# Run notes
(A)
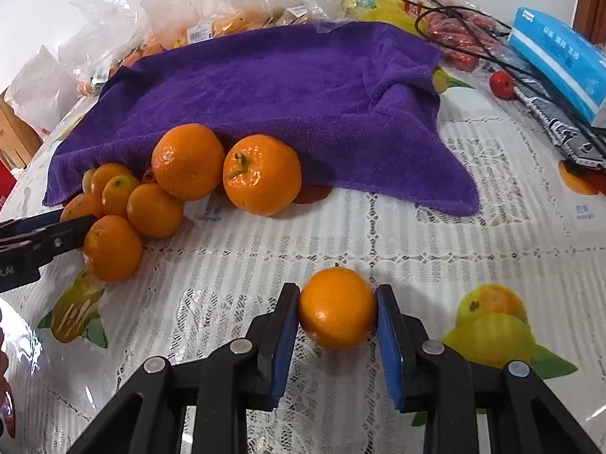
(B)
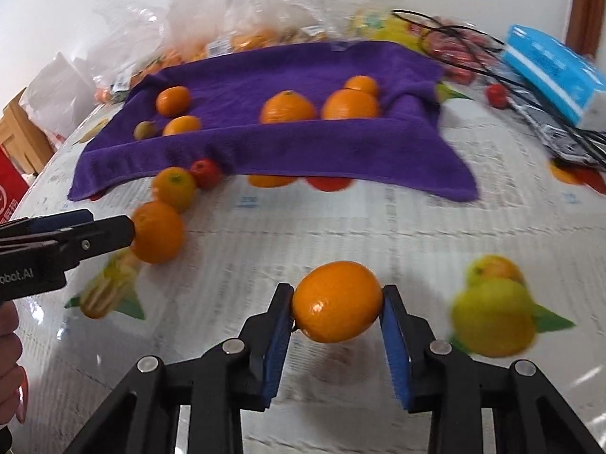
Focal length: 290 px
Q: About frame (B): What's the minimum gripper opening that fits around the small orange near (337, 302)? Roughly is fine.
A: 4 centimeters
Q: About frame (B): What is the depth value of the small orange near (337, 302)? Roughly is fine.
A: 10 centimeters
